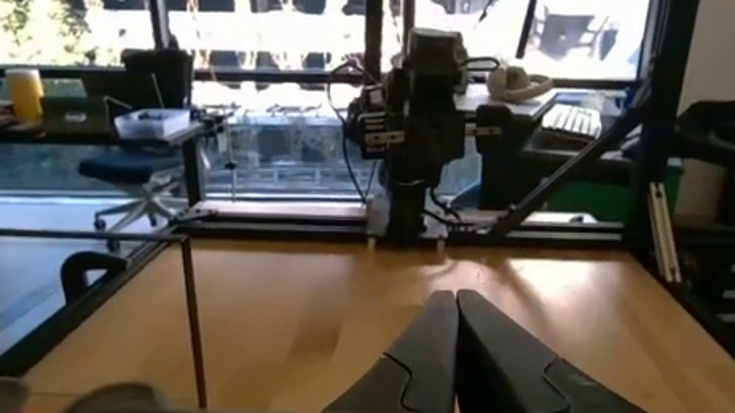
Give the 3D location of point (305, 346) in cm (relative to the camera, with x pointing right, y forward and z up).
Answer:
(-6.5, 54.6, -14.8)

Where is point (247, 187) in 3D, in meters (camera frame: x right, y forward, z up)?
(-0.729, 3.242, 0.115)

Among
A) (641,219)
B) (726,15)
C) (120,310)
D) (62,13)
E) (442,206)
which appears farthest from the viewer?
(62,13)

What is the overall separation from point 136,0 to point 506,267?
9.626ft

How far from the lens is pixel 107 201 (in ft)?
10.951

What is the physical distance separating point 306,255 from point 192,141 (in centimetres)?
173.9

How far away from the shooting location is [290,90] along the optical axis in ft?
10.174

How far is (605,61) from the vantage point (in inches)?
122.71

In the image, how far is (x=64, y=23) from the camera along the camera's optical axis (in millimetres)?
2980

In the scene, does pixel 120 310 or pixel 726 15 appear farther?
pixel 726 15

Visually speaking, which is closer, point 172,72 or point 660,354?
point 660,354

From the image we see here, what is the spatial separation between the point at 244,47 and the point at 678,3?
269.1cm

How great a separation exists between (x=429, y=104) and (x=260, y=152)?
8.750ft

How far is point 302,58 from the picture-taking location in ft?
10.022

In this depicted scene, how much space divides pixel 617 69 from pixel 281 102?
81.72 inches

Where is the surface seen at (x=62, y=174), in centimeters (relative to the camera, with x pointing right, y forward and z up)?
(-187.3, 331.0, 19.4)

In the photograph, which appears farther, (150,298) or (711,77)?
(711,77)

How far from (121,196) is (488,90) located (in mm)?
2744

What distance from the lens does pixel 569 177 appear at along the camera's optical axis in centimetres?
76.7

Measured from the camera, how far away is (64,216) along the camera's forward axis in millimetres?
3216

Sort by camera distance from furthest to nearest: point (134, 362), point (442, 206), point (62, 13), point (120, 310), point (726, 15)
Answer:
1. point (62, 13)
2. point (726, 15)
3. point (442, 206)
4. point (120, 310)
5. point (134, 362)

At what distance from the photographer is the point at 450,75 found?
618mm

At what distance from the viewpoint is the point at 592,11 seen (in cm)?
305.3
